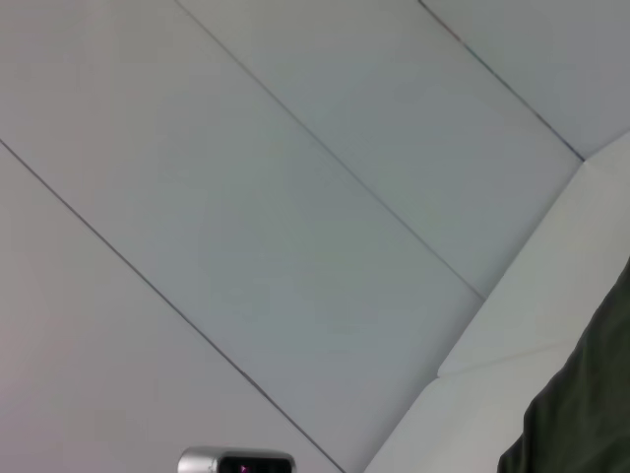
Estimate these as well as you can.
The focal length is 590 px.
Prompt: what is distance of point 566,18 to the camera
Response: 1057 mm

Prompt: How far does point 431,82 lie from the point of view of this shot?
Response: 1187 mm

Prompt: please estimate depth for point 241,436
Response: 877 mm

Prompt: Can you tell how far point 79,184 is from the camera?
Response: 916 mm

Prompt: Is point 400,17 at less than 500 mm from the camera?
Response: no

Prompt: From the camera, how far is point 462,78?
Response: 1208 mm

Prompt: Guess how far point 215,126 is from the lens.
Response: 1020 mm

